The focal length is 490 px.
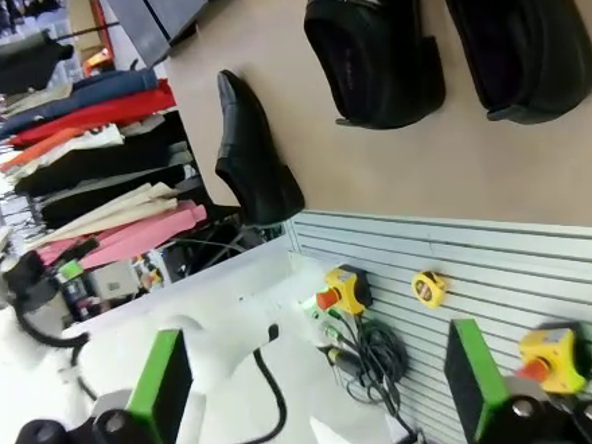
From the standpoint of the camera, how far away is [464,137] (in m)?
0.44

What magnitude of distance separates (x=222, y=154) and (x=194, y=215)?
52.74 inches

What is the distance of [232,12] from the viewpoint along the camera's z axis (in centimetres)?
73.4

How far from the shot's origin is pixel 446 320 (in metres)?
0.80

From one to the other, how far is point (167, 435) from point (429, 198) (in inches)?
17.70

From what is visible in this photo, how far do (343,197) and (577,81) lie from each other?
1.366ft

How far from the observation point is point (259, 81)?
0.75 metres

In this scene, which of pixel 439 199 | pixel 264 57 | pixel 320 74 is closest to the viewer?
pixel 439 199

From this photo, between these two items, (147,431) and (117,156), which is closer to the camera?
(147,431)

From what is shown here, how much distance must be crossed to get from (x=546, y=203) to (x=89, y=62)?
6.12 meters

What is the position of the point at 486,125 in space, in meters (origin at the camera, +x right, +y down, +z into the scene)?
(0.172, -0.086, 0.413)

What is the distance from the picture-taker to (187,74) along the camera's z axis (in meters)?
1.00

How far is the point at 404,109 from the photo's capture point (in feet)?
1.36

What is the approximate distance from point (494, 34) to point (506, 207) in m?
0.18

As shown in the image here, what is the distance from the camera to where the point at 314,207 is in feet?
2.48

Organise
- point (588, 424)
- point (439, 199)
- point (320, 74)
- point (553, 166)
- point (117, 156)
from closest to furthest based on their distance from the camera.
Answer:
point (588, 424) → point (553, 166) → point (439, 199) → point (320, 74) → point (117, 156)

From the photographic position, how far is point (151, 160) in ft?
6.36

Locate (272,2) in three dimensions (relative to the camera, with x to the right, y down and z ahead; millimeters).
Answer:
(-34, -301, 624)

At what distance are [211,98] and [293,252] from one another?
457mm

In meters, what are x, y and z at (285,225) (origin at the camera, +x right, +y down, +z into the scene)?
(-0.025, 0.009, 1.220)

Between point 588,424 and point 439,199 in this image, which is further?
point 439,199

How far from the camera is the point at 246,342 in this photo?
1.01 metres

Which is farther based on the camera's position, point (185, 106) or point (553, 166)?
point (185, 106)
